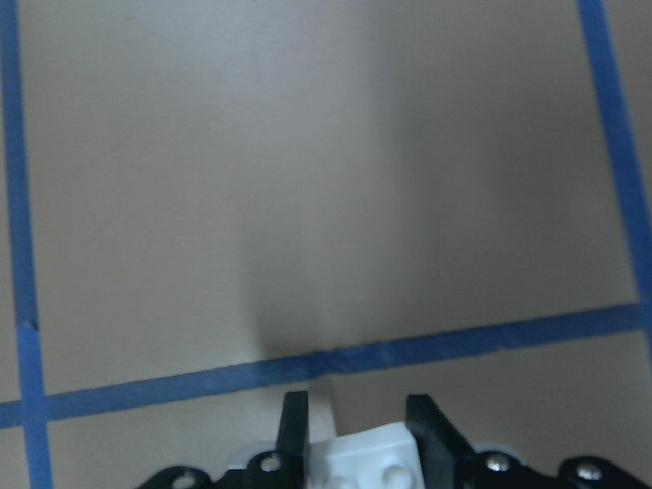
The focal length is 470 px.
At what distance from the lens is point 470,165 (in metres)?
0.187

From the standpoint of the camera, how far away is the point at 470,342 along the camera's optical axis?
0.599 ft

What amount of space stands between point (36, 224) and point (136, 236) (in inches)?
1.77

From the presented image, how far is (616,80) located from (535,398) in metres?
0.128

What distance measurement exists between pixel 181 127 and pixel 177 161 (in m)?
0.014

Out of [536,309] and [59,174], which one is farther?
[59,174]

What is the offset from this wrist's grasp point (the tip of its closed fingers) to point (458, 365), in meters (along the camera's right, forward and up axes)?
(0.038, 0.023, 0.011)

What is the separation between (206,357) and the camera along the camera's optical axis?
0.191 metres

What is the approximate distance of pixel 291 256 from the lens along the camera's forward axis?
7.51 inches

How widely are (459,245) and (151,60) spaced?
15.2 cm

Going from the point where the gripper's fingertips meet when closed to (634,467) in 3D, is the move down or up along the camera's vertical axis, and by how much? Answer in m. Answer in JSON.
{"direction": "down", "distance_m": 0.025}

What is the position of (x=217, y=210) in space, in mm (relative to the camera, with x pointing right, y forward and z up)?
(-46, 195, 15)

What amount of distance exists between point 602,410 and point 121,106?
0.229 m

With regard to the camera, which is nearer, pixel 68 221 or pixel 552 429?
pixel 552 429

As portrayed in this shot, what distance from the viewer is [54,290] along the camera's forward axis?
0.198 m

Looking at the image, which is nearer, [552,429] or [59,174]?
[552,429]

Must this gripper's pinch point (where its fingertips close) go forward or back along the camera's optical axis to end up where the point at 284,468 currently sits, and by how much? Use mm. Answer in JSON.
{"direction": "back", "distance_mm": 50}

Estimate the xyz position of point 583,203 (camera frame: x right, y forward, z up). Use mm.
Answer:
(98, 182, 17)

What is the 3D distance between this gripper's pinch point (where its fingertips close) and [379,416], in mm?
27

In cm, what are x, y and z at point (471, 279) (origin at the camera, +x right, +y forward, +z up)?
(5.6, 18.4, -1.3)

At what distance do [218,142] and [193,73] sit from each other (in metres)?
0.032

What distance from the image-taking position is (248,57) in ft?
0.655

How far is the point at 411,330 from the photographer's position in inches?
7.30

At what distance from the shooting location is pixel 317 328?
189mm

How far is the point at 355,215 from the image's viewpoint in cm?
19.0
